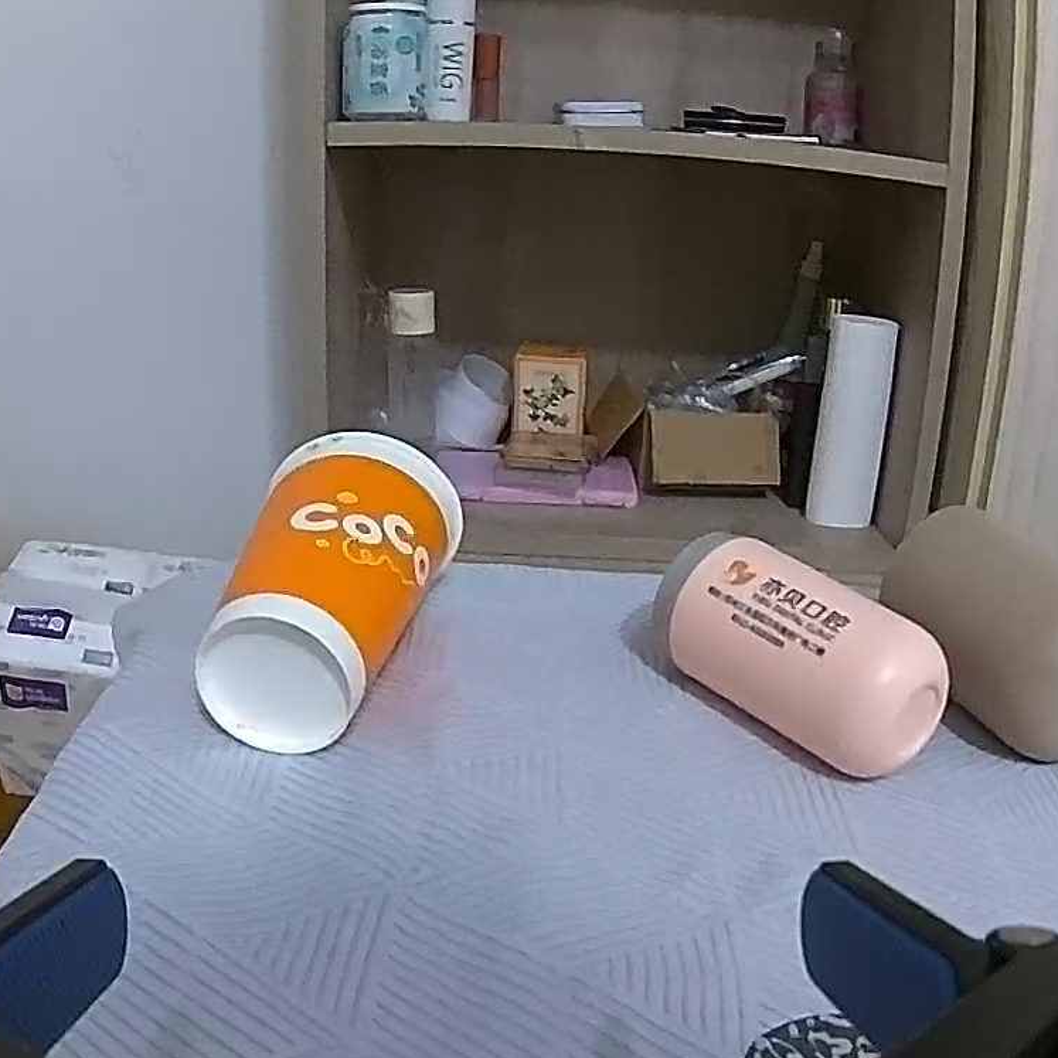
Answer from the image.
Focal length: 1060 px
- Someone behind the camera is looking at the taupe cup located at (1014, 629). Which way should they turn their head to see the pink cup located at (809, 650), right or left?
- left
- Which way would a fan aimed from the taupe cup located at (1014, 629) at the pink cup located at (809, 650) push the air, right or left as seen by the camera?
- left
